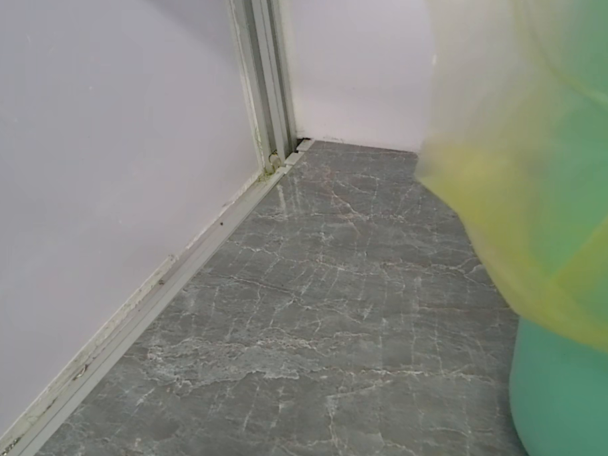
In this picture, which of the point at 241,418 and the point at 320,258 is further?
the point at 320,258

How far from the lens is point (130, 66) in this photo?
356mm

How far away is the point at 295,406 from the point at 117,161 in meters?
0.220

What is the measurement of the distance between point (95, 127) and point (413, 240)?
23.6 cm

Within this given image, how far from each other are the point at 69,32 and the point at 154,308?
173 mm

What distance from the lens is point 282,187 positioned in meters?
0.418

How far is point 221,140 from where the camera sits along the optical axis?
45.0 centimetres

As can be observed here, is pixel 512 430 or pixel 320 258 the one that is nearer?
pixel 512 430

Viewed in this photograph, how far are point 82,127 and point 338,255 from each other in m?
0.191

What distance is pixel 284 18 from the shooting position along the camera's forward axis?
0.461m

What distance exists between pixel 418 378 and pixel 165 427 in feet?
0.452

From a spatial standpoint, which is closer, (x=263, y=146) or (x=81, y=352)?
(x=81, y=352)

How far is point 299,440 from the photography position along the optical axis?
0.719 feet

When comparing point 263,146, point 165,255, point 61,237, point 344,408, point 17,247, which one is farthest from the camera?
point 263,146

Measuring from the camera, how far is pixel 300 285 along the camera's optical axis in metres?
0.311

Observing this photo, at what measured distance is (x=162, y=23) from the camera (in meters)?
0.378

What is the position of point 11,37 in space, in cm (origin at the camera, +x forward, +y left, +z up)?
(28.6, 16.4, 9.9)

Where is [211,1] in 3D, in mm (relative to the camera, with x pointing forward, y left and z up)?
(421, 77, 180)

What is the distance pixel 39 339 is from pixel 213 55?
0.260 meters

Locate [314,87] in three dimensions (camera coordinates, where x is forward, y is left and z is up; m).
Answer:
(0.483, -0.014, 0.133)

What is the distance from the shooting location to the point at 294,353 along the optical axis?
10.41 inches

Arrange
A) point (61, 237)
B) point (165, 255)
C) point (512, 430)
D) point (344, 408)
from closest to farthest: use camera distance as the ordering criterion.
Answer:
point (512, 430)
point (344, 408)
point (61, 237)
point (165, 255)

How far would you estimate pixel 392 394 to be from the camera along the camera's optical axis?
232 mm
